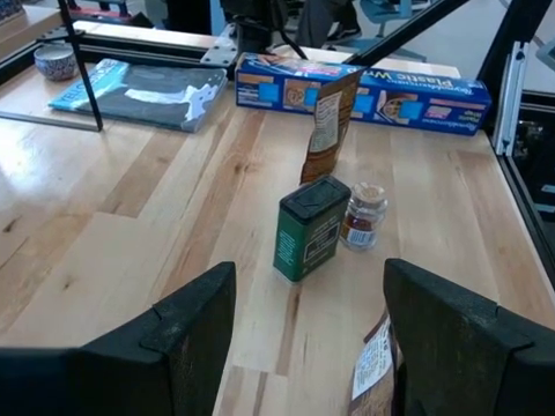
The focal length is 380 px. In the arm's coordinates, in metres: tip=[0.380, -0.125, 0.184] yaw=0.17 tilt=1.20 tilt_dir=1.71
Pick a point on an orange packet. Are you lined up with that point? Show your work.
Orange packet: at (374, 364)
Where the gripper would land if lowered straight down: below the image
Error right in the image ≈ 0.055 m
Error up in the image ≈ 0.031 m
Image right, in the arm's axes = (cos(yaw), sin(yaw)) = (cos(0.17), sin(0.17)) = (0.986, 0.169)
Image up, in the arm's axes = (-sin(yaw), cos(yaw)) = (-0.169, 0.986)
Move = error right × image right + error up × image up = 0.055 × (0.986, 0.169) + 0.031 × (-0.169, 0.986) = (0.049, 0.040) m
Goal = tip + move = (0.380, -0.125) + (0.049, 0.040) = (0.429, -0.085) m
Length of the move = √(0.049² + 0.040²) = 0.063 m
Lined up (within 0.02 m)? 0.063 ≥ 0.02, so no
